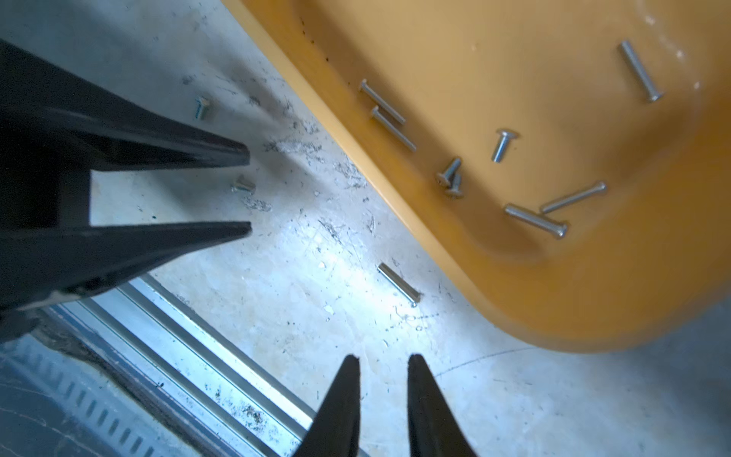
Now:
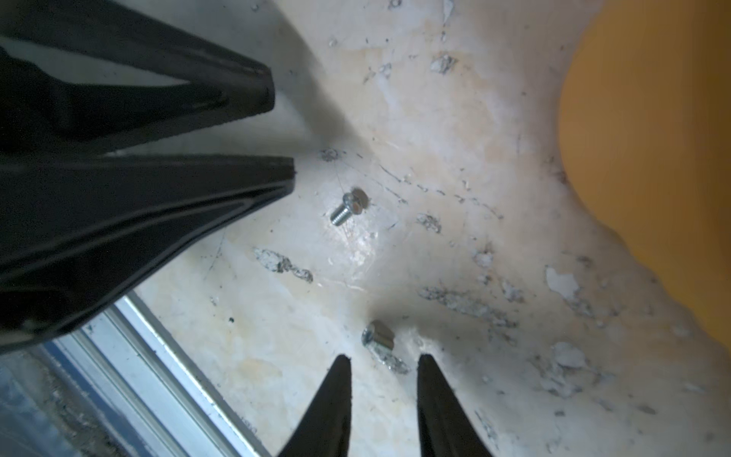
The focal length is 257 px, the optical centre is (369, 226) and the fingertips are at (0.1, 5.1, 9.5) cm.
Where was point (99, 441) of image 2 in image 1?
[74, 345]
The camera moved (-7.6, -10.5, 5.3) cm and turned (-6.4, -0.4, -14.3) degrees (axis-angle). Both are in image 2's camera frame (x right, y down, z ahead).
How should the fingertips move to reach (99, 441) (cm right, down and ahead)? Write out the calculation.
Same point in image 1: (74, 345)
Lens distortion: small
Without the rotation = (74, 345) rotated by (6.4, 0.4, 14.3) degrees = (70, 239)
Shift in y = 239 - 441 = -202 px
Pixels from centre = 239 - 226 = 13 px
Depth = (focal length · move down - pixels from centre · move ahead) / shift = (257 · (-10.5) - 13 · 5.3) / (-202) = (-2698.5 - 68.9) / (-202) = -2767.4 / (-202) = 13.7 cm
Right of the camera ≈ -14.5 cm
Down from the camera ≈ 10.8 cm
From the fingertips = (right, down, depth) - fingertips = (-14.5, 10.8, 13.7) - (0.1, 5.1, 9.5) = (-14.6, 5.7, 4.2) cm
Between the fingers? no
